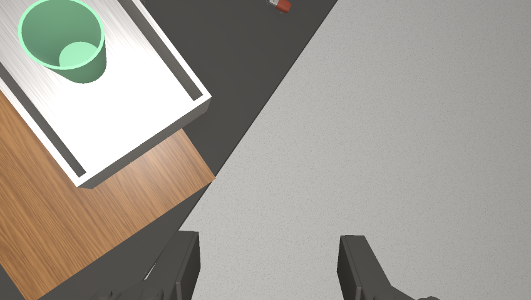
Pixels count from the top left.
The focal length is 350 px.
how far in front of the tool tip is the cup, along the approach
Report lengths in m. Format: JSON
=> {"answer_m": 0.281}
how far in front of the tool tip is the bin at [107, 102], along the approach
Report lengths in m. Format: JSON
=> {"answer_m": 0.274}
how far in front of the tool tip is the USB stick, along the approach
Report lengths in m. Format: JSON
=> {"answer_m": 0.392}
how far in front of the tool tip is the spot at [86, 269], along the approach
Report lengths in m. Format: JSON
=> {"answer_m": 0.185}
